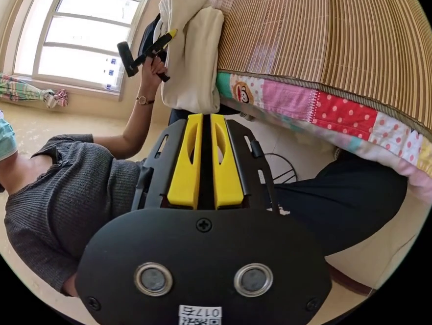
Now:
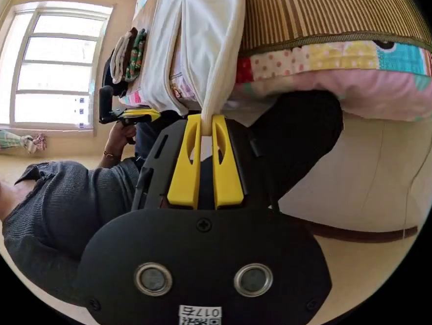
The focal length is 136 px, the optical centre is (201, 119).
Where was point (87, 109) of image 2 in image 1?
[118, 72]
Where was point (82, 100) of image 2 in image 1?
[113, 61]
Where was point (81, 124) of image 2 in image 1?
[108, 86]
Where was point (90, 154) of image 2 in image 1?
[114, 118]
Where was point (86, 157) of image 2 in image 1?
[109, 120]
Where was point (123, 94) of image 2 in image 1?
hidden
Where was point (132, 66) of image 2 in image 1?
hidden
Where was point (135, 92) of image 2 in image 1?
hidden
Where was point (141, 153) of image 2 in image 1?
hidden
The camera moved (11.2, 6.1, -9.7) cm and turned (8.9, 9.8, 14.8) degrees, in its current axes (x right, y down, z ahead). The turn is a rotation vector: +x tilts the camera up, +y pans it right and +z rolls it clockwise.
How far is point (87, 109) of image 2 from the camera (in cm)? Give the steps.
Match in image 1: (118, 72)
Lens distortion: too large to triangulate
Depth ≈ 131.6 cm
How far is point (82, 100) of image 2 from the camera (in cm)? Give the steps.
Match in image 1: (113, 61)
Lens distortion: too large to triangulate
Depth ≈ 126.4 cm
